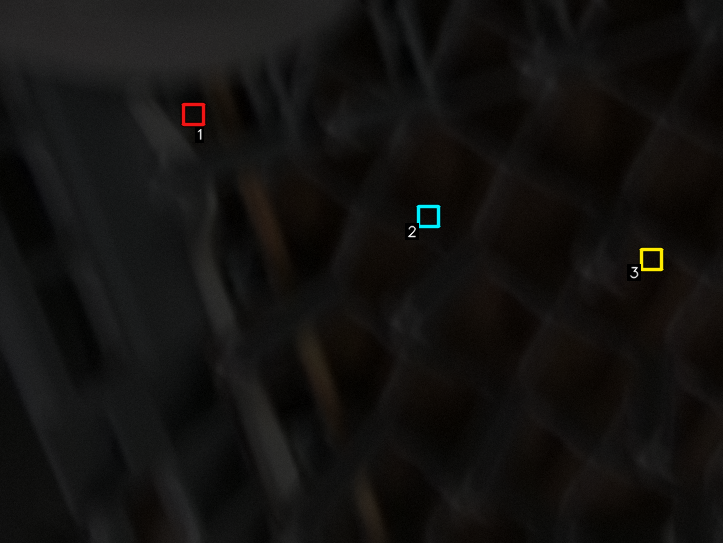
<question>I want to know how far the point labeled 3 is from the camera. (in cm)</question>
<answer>31.9 centimetres</answer>
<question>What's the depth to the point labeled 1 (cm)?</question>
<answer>34.4 centimetres</answer>
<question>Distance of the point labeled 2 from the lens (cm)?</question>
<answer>33.8 centimetres</answer>
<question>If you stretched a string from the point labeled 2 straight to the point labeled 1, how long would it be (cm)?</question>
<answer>8.9 centimetres</answer>
